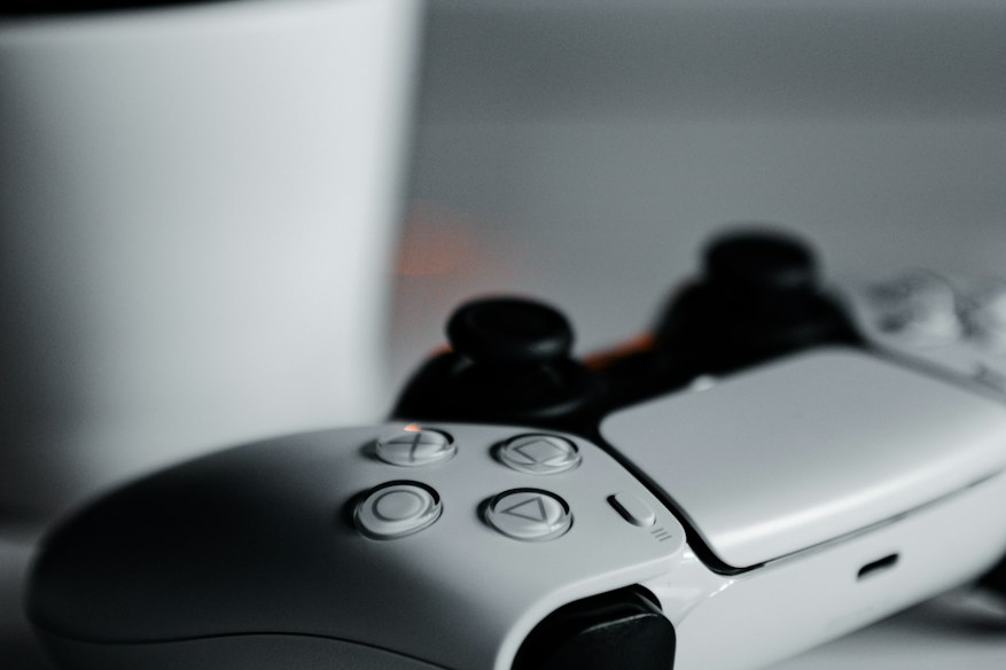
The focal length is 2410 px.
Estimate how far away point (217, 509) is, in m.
0.320
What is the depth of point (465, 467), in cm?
31.7
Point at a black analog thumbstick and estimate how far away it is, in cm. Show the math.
Location: (509, 332)
Edge pixels: (445, 328), (572, 335)
Apparent size = √((572 − 445)² + (335 − 328)²) = 127 px
Actual size ≈ 1.8 cm
Distance from the camera = focal length × actual size / apparent size = 2410 × 1.8 / 127 = 34.2 cm
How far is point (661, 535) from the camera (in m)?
0.306
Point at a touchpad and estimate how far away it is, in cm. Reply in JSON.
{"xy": [813, 451], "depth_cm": 32.9}
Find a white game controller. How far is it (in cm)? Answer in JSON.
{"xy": [598, 527], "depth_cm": 30.5}
